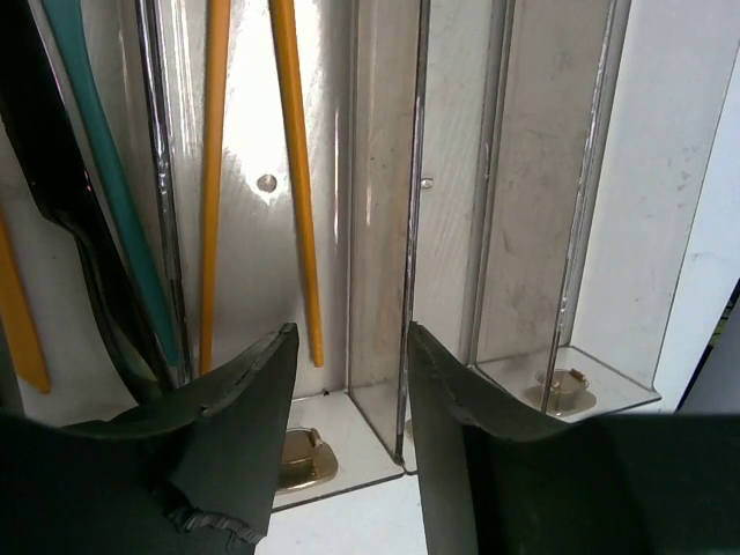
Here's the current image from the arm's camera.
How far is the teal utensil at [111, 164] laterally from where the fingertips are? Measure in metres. 0.088 metres left, more or less.
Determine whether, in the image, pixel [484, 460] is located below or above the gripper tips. In the image, pixel [484, 460] is below the gripper tips.
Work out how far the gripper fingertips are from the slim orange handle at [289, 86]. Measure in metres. It measures 0.105 metres.
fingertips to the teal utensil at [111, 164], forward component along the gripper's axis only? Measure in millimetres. The teal utensil at [111, 164]: 55 millimetres.
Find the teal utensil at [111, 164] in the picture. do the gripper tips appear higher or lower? In the picture, the gripper tips appear lower than the teal utensil at [111, 164].
